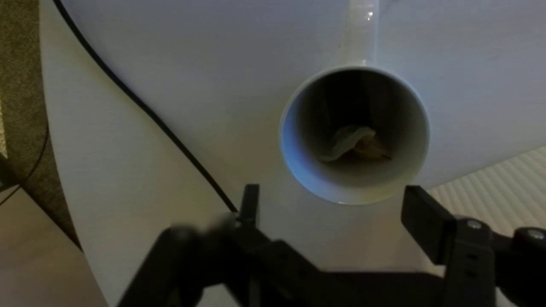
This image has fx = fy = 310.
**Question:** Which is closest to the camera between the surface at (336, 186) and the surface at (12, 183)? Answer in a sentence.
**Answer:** Comparing how far the surface at (336, 186) and the surface at (12, 183) are from the camera, the nearer is the surface at (336, 186).

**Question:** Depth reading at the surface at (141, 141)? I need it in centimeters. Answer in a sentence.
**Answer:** From where the picture was taken, the surface at (141, 141) is about 34.0 centimeters away.

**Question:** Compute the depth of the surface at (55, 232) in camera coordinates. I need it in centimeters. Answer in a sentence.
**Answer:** The surface at (55, 232) lies at roughly 142.0 centimeters from the camera.

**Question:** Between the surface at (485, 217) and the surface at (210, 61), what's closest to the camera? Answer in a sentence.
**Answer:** Between the surface at (485, 217) and the surface at (210, 61), the one that comes first in depth is the surface at (485, 217).

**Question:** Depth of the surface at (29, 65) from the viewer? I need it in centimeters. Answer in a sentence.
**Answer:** From the lens, the surface at (29, 65) is about 118.7 centimeters away.

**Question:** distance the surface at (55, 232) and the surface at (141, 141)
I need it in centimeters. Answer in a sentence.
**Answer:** The real-world distance between the surface at (55, 232) and the surface at (141, 141) is approximately 142.2 centimeters.

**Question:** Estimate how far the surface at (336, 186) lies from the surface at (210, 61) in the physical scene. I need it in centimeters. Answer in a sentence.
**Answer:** Measured point to point, the surface at (210, 61) and the surface at (336, 186) are 16.8 centimeters apart.

